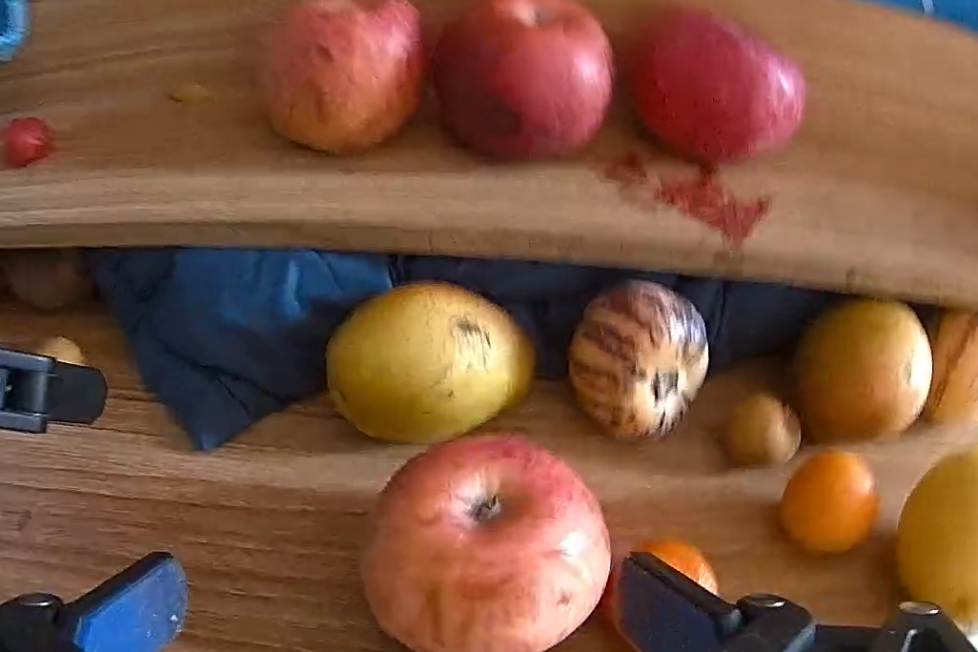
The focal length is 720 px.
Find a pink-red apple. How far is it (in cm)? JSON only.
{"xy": [485, 564], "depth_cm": 16.7}
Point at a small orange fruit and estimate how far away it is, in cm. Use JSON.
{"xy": [829, 504], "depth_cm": 19.9}
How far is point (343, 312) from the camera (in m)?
0.257
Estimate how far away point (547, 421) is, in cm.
26.0
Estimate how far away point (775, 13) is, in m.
0.246
